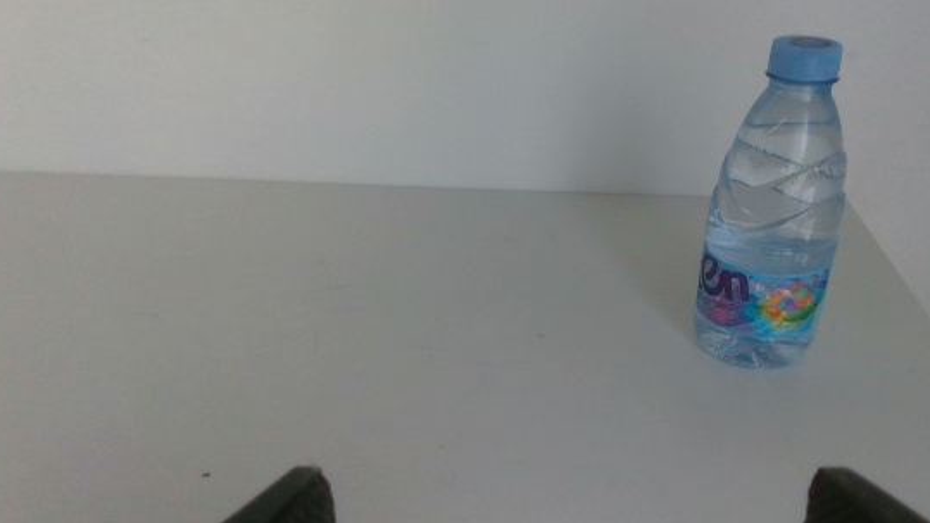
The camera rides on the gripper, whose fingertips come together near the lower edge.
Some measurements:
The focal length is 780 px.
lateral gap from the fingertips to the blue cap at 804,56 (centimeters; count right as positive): 11.2
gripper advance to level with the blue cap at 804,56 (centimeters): 26.2
